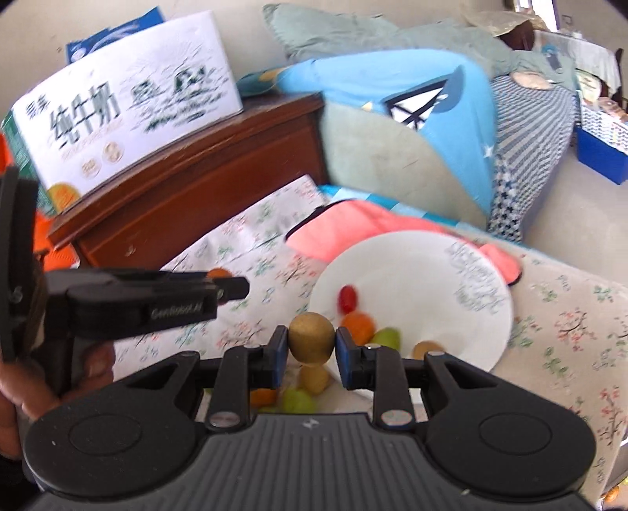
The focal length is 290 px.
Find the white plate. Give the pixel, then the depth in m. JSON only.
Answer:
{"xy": [408, 275], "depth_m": 0.302}

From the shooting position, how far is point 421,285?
0.950 ft

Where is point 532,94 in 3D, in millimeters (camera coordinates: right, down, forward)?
(932, -715, 800)

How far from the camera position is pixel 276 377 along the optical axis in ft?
0.309

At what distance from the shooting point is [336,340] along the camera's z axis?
0.132 m

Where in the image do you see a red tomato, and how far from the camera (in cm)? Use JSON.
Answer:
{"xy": [347, 298], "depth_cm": 28.3}

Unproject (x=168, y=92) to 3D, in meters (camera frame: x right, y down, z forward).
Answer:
(-0.214, -0.259, 0.348)

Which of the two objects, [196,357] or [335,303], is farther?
[335,303]

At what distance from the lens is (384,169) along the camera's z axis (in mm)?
446

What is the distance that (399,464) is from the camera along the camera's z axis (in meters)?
0.043

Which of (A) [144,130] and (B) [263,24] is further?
(B) [263,24]

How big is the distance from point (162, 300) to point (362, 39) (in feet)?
3.065

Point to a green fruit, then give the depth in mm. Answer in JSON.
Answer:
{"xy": [389, 337], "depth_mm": 231}

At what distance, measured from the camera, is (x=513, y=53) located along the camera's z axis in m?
1.029

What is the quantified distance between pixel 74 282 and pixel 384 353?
14.4 centimetres

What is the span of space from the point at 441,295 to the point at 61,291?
0.302 metres

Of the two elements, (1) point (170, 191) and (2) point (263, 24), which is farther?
(2) point (263, 24)

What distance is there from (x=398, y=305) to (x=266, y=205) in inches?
10.90

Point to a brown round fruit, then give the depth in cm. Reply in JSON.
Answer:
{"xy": [312, 338], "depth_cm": 13.2}

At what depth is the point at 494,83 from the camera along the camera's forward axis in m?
0.945

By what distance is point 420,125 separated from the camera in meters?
0.340
